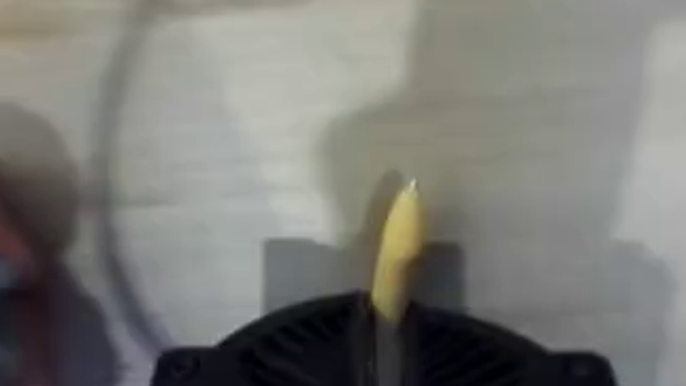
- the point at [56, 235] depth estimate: 216 mm.
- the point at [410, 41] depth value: 200 mm.
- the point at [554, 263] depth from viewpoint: 209 mm.
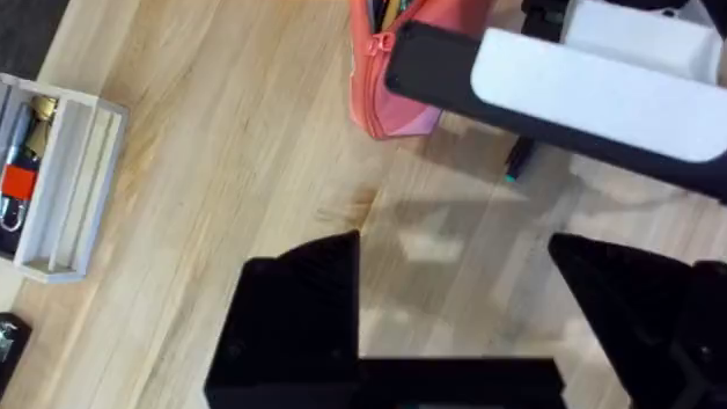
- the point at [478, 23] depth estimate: 339 mm.
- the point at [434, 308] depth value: 361 mm.
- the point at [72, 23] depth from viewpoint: 466 mm.
